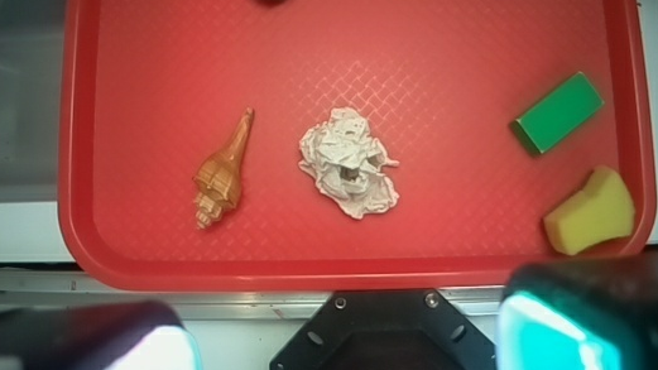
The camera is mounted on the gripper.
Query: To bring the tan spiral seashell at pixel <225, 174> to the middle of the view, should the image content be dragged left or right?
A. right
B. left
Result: A
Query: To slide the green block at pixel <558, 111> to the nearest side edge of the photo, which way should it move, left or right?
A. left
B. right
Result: B
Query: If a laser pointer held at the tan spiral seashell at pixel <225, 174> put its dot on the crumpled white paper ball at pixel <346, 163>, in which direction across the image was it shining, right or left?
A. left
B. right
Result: B
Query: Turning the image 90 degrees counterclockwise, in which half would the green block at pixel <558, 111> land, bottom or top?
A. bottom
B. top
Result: B
